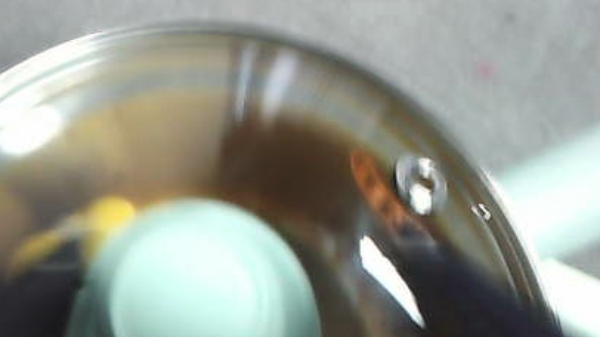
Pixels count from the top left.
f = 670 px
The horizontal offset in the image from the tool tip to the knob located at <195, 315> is 0.3 inches left.
